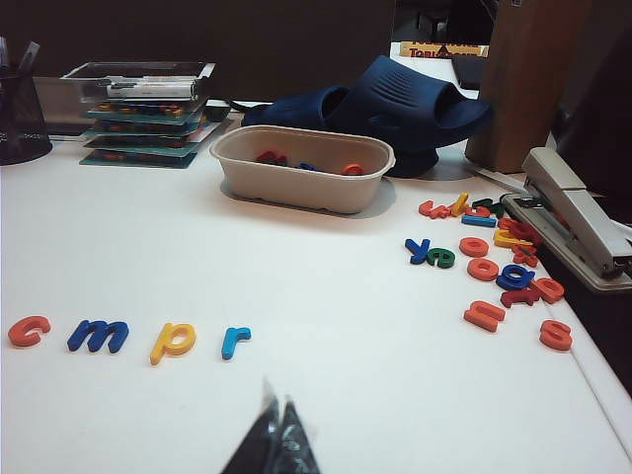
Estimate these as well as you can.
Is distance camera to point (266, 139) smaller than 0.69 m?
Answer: yes
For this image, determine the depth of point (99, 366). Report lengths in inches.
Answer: 11.0 in
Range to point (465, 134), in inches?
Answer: 19.3 in
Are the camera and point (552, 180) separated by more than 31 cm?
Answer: yes
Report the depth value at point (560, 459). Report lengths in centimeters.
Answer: 23.6 cm
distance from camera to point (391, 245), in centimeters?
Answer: 40.6 cm
